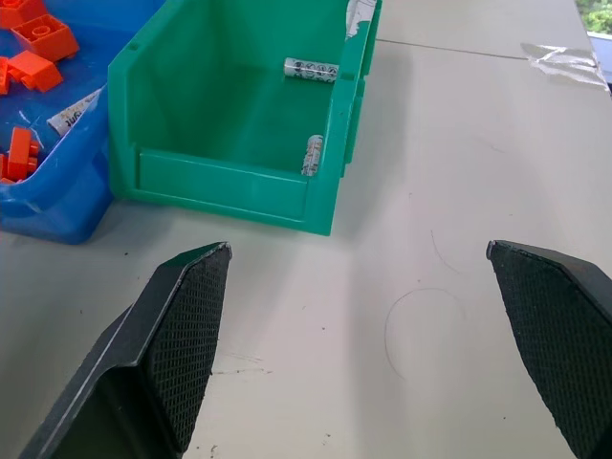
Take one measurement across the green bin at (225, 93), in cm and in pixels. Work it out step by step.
Real size: about 13.8 cm
Opposite edges: (109, 72), (358, 118)
Apparent size = sqrt((358 - 109)^2 + (118 - 72)^2) = 253 px
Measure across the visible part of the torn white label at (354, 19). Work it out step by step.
Real size: about 1.6 cm
Opposite edges: (346, 19), (371, 19)
Apparent size = 371 - 346 = 25 px
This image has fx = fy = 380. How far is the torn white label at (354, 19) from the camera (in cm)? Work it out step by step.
Distance = focal length * real size / apparent size = 380 * 1.6 / 25 = 24.3 cm
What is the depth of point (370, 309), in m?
0.196
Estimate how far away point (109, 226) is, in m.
0.213
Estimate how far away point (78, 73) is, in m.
0.289
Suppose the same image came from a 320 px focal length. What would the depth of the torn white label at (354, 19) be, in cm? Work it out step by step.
Distance = focal length * real size / apparent size = 320 * 1.6 / 25 = 20.5 cm
